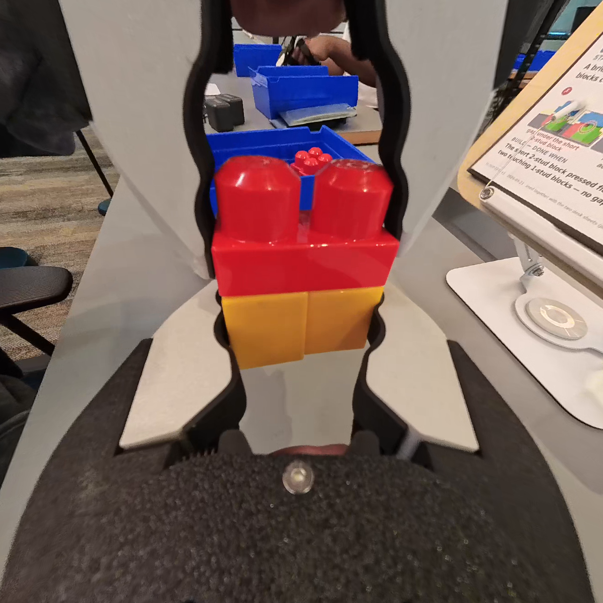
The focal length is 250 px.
At what distance from the camera does the spot at pixel x=73, y=271 appear? 1363 mm
For this photo, is the spot at pixel x=472, y=68 or the spot at pixel x=556, y=114 closer to the camera? the spot at pixel x=472, y=68
Compare the depth of the spot at pixel x=130, y=128 and the spot at pixel x=62, y=338. Which is farther? the spot at pixel x=62, y=338
Judge whether the spot at pixel x=341, y=368 lies more than 700 mm away from the camera. (yes/no) no
